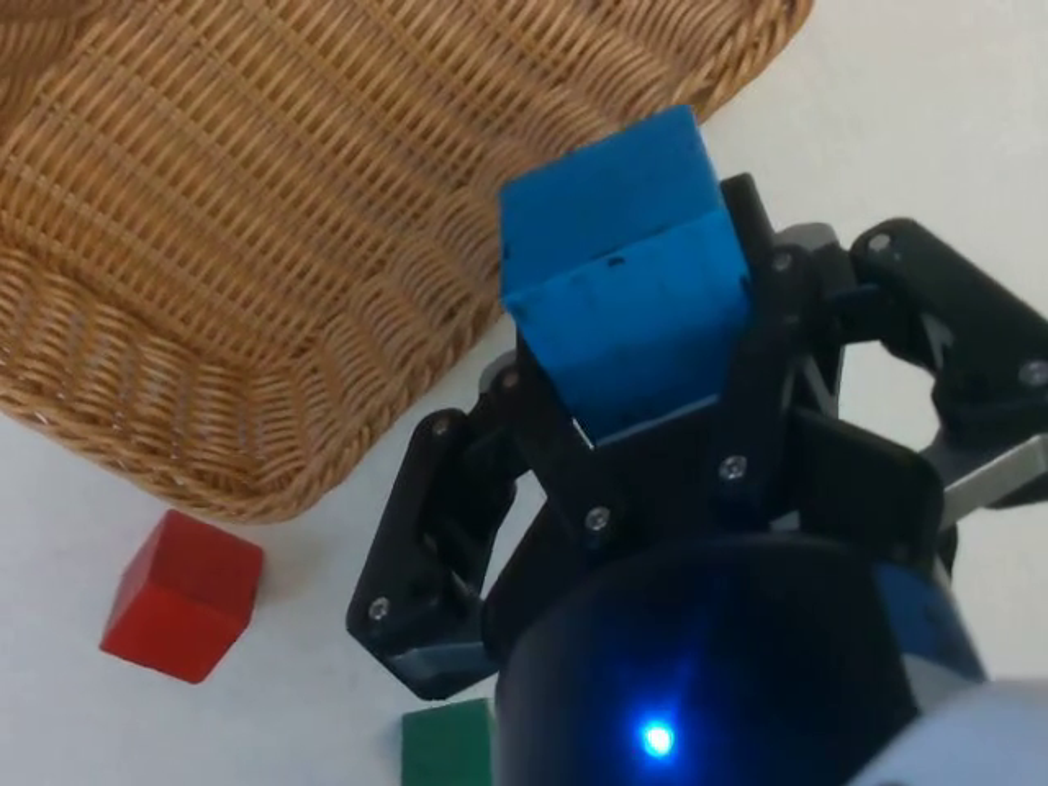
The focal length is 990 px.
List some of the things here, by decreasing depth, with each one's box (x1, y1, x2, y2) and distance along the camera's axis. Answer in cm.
- green cube: [401, 699, 495, 786], 53.8 cm
- red cube: [102, 511, 264, 683], 43.4 cm
- wicker basket: [0, 0, 811, 522], 37.7 cm

